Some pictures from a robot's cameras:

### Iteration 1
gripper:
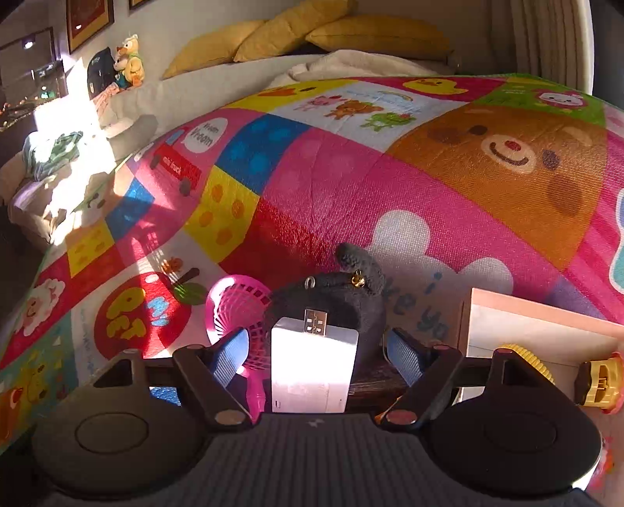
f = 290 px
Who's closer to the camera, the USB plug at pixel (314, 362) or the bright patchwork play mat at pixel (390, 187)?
Of the USB plug at pixel (314, 362) and the bright patchwork play mat at pixel (390, 187), the camera is closer to the USB plug.
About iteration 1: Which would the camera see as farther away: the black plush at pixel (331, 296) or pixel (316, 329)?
Of the black plush at pixel (331, 296) and pixel (316, 329), the more remote from the camera is the black plush at pixel (331, 296).
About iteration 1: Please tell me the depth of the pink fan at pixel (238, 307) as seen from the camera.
The range from the camera to the pink fan at pixel (238, 307) is 8.1 inches.

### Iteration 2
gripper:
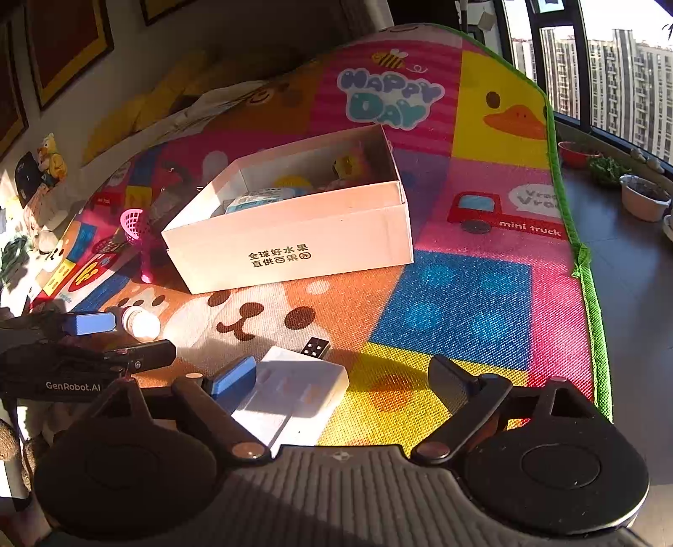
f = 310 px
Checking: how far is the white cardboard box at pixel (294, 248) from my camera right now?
The range from the camera to the white cardboard box at pixel (294, 248) is 9.0 inches.
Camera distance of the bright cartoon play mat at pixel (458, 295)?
Measured from the camera, the bright cartoon play mat at pixel (458, 295) is 7.8 inches away.
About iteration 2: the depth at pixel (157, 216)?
From where the picture was taken, pixel (157, 216) is about 13.8 inches away.
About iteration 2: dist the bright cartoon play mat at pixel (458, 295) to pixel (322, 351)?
From the bright cartoon play mat at pixel (458, 295) to pixel (322, 351) it is 3.8 inches.
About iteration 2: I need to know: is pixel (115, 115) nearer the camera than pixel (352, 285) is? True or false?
false
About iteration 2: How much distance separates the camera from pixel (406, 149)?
Pixel (406, 149) lies at roughly 14.9 inches from the camera.
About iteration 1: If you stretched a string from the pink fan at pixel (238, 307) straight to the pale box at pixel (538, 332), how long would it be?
The distance of the pink fan at pixel (238, 307) from the pale box at pixel (538, 332) is about 8.9 inches.
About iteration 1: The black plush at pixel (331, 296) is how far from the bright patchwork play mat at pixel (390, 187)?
As the crow flies, the bright patchwork play mat at pixel (390, 187) to the black plush at pixel (331, 296) is 4.5 inches.
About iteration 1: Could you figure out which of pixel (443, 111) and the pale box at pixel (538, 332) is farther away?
Checking pixel (443, 111) against the pale box at pixel (538, 332), the farther from the camera turns out to be pixel (443, 111).
